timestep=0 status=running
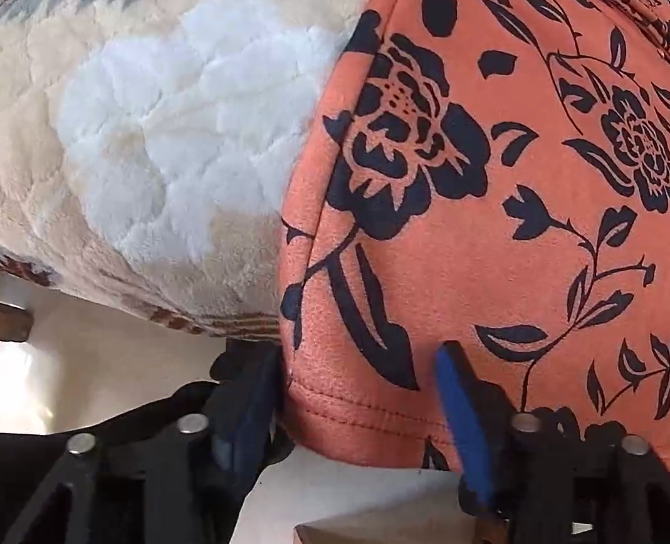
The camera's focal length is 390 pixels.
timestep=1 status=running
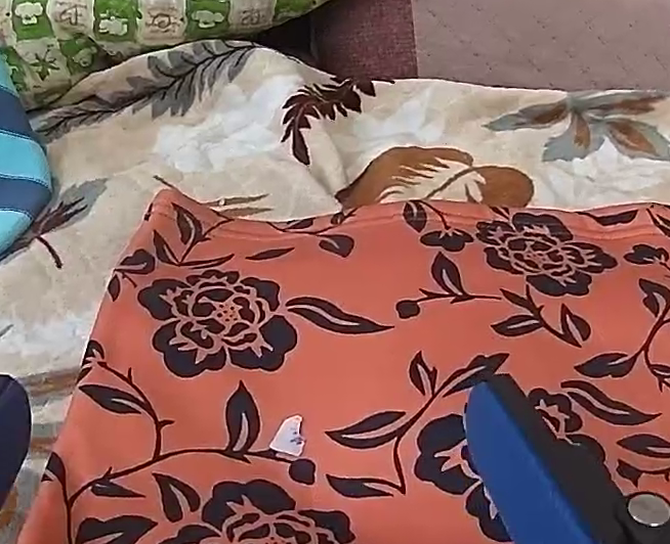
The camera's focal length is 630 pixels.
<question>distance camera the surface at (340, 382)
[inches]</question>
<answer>10.7 inches</answer>
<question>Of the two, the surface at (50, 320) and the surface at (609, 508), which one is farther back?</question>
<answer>the surface at (50, 320)</answer>
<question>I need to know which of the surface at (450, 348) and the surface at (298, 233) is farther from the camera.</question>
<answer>the surface at (298, 233)</answer>
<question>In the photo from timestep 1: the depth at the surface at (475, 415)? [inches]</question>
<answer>4.6 inches</answer>
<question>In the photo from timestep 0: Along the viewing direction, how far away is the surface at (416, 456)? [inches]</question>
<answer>4.5 inches</answer>
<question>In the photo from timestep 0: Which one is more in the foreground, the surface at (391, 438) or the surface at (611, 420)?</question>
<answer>the surface at (391, 438)</answer>
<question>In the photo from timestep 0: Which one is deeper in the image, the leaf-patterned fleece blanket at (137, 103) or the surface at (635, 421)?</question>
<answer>the surface at (635, 421)</answer>
